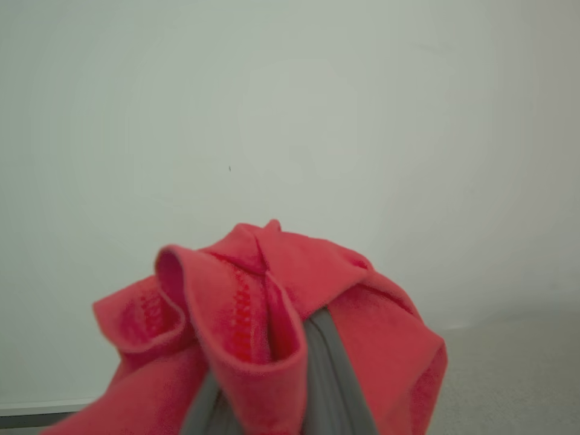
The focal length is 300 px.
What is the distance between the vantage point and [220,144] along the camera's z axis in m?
0.56

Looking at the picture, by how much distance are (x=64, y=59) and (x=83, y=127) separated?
0.11 m

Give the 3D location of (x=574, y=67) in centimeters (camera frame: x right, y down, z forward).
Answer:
(60.3, -32.0, 61.6)

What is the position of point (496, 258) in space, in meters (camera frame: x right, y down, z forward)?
(0.491, 0.096, 0.693)

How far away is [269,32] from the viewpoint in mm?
539

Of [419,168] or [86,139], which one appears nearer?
[86,139]

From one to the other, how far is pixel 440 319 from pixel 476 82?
1.746 ft

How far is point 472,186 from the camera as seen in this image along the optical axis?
64.5 cm

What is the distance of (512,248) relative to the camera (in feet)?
2.27

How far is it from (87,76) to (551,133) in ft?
3.05

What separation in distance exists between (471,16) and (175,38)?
54.9 centimetres

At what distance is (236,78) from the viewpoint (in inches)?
21.54

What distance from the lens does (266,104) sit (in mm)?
561

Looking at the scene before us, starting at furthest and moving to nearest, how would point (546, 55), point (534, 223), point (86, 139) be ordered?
point (534, 223) → point (546, 55) → point (86, 139)

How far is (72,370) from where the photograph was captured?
61.5cm

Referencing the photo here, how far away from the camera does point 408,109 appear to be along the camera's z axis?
1.948 feet

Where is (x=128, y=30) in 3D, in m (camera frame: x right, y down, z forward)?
(-0.272, -0.317, 0.511)

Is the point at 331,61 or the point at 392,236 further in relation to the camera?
the point at 392,236

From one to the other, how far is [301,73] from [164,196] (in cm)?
34.1

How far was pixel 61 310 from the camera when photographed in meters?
0.59

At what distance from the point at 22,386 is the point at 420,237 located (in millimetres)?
953

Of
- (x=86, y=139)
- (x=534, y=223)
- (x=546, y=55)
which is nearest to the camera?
(x=86, y=139)
